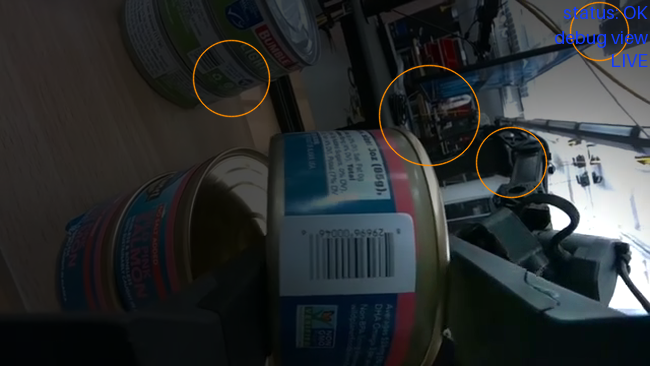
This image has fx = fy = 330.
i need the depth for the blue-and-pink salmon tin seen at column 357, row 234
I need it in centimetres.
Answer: 8.0 cm
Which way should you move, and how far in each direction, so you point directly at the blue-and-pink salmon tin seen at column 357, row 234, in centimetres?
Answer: left by 0.3 cm; up by 1.7 cm
